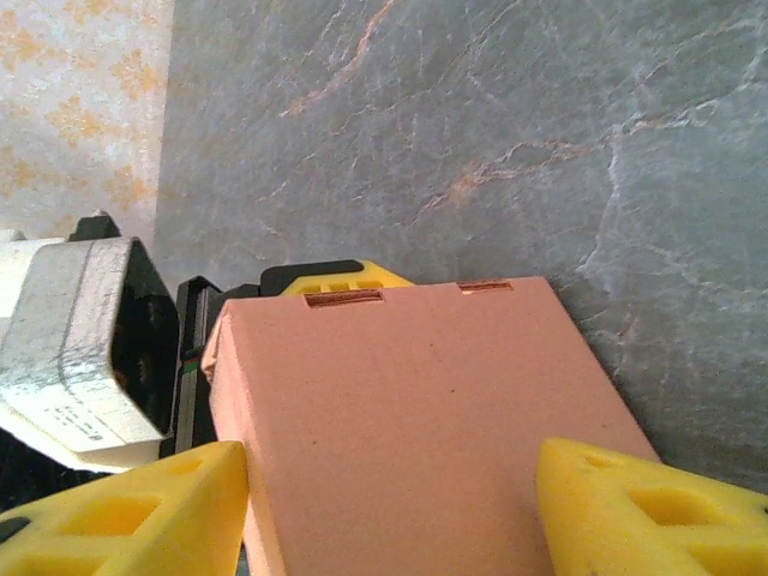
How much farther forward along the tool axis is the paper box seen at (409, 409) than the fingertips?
13 millimeters

